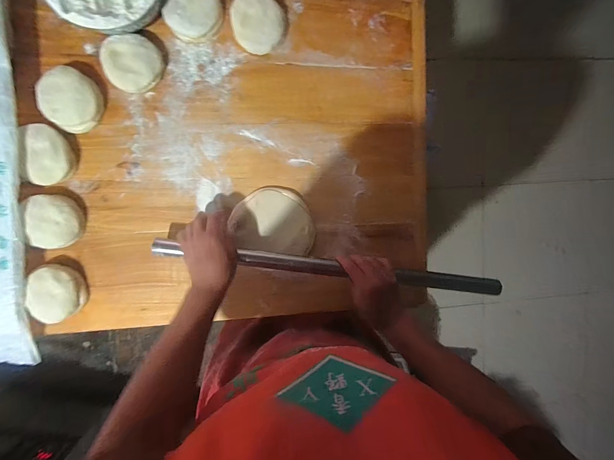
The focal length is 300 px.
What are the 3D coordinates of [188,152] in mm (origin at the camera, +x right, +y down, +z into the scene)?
(-224, -147, 563)

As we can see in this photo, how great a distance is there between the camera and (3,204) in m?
0.495

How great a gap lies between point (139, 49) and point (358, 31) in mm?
399

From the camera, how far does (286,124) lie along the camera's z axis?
0.578 meters

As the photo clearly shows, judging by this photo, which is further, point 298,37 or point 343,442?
point 298,37

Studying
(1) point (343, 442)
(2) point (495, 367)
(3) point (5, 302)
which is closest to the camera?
(1) point (343, 442)

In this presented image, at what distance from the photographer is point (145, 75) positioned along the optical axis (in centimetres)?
52.3

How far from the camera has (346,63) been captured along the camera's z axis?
57.6 centimetres

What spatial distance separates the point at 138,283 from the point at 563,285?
194.3 centimetres

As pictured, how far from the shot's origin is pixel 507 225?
1906mm

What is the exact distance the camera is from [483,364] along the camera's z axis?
1.691 meters

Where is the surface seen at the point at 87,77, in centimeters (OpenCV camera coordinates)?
(-39.0, -27.0, 53.0)

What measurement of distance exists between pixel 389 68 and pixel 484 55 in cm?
174.7

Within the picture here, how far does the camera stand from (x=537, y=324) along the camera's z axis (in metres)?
1.583

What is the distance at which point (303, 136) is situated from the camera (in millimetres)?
581

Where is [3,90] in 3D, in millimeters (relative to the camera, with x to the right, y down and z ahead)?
(-489, -226, 482)

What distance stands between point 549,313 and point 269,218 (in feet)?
5.596

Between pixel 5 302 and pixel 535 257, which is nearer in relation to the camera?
pixel 5 302

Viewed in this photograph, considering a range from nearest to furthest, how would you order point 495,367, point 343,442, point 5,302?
point 343,442 → point 5,302 → point 495,367

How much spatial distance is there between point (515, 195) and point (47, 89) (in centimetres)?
225.7

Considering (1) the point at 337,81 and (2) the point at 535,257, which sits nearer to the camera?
(1) the point at 337,81

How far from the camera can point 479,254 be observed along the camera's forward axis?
5.557 feet

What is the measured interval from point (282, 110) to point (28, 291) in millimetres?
557
